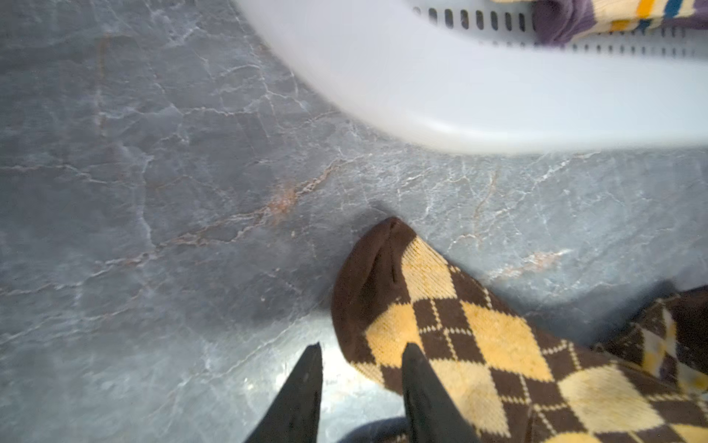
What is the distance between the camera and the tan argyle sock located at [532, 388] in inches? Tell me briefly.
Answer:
Depth: 5.9 inches.
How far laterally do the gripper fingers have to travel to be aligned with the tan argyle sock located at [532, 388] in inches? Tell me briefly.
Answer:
Best guess: 4.2 inches to the right.
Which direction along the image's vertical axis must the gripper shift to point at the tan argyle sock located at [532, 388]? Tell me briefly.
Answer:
Move down in the image.
